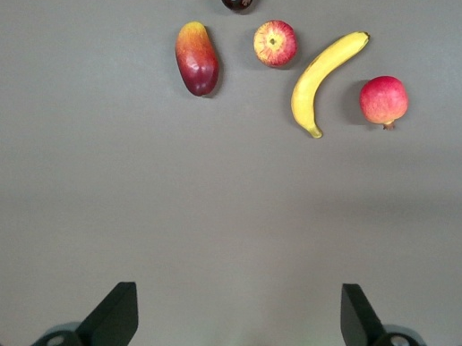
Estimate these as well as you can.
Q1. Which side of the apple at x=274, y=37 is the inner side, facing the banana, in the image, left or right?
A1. Right

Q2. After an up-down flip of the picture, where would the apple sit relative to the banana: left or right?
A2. Left

